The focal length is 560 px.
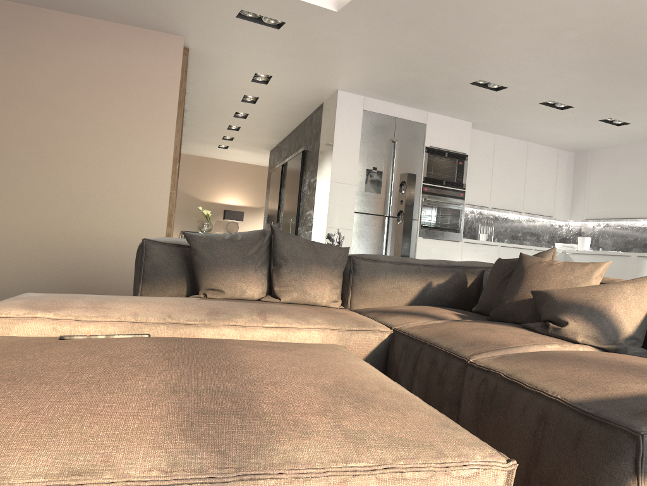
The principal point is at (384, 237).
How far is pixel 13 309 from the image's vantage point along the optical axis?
1946 millimetres

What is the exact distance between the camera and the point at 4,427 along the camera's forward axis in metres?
0.77

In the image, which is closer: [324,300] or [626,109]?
[324,300]

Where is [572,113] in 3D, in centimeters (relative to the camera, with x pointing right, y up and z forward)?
(216, 142, 638)

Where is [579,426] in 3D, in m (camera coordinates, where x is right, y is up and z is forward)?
(0.43, -0.42, 1.24)

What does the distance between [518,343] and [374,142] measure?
483cm

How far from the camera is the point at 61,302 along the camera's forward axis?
2.13 metres

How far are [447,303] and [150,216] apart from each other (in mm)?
3003

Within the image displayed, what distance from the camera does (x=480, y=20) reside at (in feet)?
13.6

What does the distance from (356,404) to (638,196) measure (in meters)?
7.34

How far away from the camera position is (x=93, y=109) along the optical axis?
4738mm

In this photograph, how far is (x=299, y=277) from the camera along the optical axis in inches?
106

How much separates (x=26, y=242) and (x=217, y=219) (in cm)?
763

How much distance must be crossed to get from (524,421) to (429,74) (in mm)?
4552

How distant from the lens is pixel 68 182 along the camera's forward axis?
4.67 m

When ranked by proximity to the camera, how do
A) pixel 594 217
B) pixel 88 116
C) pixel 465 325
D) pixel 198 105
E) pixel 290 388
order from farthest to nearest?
pixel 594 217
pixel 198 105
pixel 88 116
pixel 465 325
pixel 290 388

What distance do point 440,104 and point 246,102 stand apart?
2513 mm

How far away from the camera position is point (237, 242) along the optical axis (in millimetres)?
2715

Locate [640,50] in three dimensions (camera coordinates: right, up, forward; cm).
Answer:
(206, 149, 446)

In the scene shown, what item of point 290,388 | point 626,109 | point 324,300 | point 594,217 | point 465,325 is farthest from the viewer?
point 594,217

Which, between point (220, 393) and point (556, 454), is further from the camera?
point (556, 454)

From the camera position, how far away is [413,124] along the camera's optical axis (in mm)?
6726

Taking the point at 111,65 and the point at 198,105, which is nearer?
the point at 111,65
